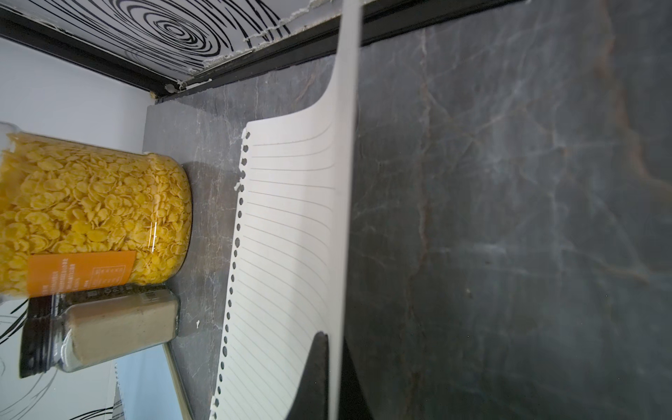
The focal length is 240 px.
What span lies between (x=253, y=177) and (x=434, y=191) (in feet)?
0.414

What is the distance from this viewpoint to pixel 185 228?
9.36 inches

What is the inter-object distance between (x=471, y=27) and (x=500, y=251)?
74 mm

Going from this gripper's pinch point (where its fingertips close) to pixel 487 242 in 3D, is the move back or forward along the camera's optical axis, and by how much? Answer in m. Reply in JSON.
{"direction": "back", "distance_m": 0.017}

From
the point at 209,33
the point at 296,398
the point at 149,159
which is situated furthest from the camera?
the point at 209,33

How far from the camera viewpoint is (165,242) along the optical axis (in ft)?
0.734

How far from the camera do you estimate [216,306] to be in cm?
20.2

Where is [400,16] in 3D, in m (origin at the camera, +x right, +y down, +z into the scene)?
(0.032, -0.082, 0.107)

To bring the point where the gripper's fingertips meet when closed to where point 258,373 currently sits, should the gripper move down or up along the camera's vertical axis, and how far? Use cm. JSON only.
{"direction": "down", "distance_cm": 5.0}

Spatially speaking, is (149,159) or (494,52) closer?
(494,52)

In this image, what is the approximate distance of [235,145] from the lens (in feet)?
0.641

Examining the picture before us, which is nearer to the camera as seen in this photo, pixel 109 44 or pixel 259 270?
pixel 259 270

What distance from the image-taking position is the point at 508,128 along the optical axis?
76 mm

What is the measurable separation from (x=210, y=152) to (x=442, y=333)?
23.1 centimetres

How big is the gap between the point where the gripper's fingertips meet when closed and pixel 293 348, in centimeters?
5.0

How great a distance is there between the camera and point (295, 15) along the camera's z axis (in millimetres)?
207

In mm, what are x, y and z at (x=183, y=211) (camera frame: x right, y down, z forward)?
(-146, 2, 235)

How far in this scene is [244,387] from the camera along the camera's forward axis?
0.165 metres

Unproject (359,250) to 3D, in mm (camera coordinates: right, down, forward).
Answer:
(14, 18, 110)

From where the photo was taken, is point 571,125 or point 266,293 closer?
point 571,125

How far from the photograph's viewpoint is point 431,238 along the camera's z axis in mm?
90

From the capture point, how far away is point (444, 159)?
0.088 metres

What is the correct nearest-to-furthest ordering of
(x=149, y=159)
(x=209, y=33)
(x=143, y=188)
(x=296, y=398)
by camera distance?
(x=296, y=398) < (x=143, y=188) < (x=149, y=159) < (x=209, y=33)

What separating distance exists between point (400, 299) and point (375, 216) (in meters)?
0.034

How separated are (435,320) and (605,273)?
4.7 cm

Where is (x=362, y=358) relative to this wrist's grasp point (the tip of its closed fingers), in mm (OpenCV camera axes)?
(15, 12, 11)

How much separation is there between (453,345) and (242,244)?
0.145 metres
